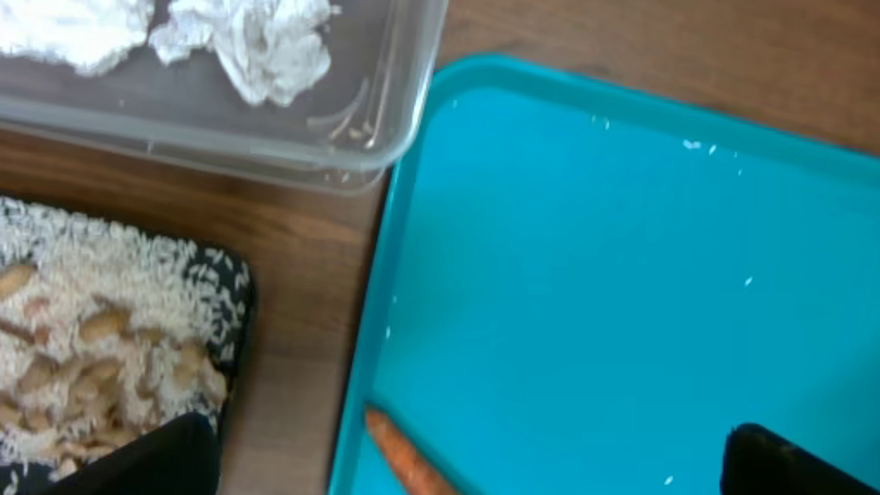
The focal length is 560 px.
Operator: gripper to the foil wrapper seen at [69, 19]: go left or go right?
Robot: Left.
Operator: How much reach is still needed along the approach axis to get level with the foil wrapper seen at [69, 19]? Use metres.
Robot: Looks like 0.180 m.
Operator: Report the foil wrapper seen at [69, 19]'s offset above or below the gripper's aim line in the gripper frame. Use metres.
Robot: Target offset 0.055 m up.
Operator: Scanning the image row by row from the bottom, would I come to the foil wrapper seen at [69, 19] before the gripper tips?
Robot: No.
